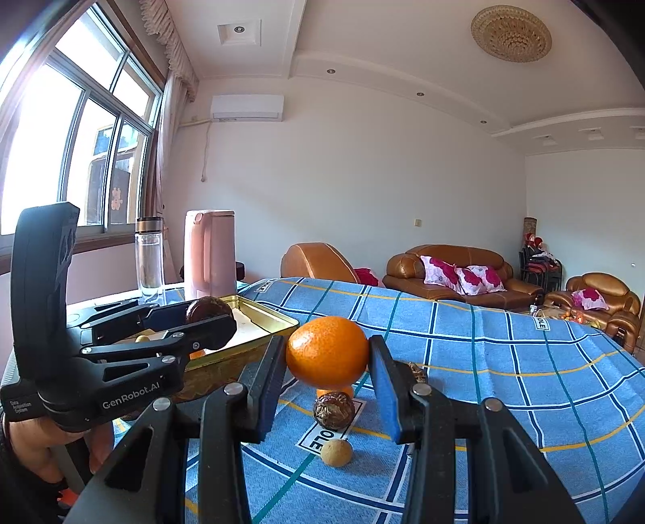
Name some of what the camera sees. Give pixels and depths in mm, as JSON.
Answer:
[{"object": "small tan fruit", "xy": [337, 452], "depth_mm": 162}, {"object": "wrinkled brown fruit", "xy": [333, 410], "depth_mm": 209}]

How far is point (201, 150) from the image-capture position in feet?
7.20

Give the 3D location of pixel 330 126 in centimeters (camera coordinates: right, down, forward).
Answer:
(5.9, -170.6, 242.5)

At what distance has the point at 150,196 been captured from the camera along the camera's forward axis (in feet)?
5.97

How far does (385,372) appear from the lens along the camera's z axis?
0.09 m

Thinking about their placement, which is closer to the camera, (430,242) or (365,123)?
(365,123)

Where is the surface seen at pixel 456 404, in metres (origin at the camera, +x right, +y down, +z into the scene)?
(0.046, 0.044, 0.069)

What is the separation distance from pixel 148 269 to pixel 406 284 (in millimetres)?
2284

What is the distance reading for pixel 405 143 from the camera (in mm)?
2638

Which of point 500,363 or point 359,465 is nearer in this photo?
point 359,465

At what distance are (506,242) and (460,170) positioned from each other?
144.7 centimetres

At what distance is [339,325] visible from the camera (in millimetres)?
110

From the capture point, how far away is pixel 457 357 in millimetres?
342

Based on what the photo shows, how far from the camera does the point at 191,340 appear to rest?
0.13m

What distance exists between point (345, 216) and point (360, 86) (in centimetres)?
170.7

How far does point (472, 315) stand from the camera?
39.9 centimetres

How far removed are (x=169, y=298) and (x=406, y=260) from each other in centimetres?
247.2
